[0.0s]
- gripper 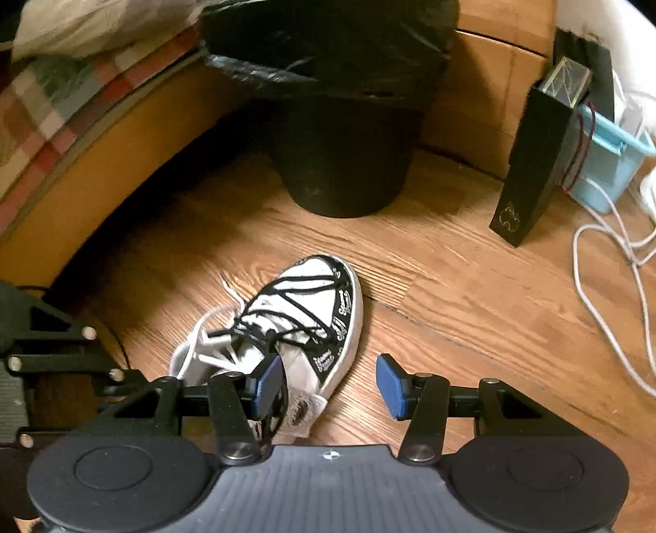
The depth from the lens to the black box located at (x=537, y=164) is 260 mm.
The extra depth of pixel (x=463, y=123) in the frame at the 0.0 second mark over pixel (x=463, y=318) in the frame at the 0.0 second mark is 78 mm.
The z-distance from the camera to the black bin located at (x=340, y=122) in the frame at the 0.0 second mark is 275 mm.
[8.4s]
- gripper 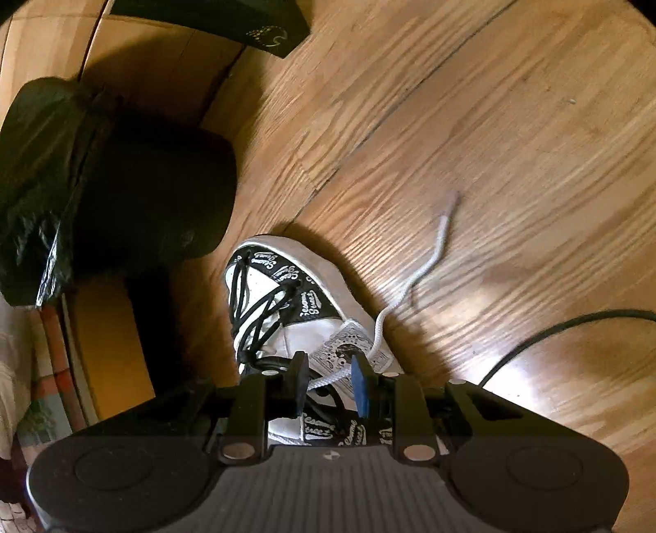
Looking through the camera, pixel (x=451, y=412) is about 77 mm away.
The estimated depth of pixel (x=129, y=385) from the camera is 409 mm.
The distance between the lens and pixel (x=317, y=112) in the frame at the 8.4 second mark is 269 mm.
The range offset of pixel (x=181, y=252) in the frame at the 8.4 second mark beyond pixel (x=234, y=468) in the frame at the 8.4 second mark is 325 mm.
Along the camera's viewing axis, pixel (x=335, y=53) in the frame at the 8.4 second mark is 242 mm out.
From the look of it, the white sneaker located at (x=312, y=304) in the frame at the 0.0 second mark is 292 mm from the camera.
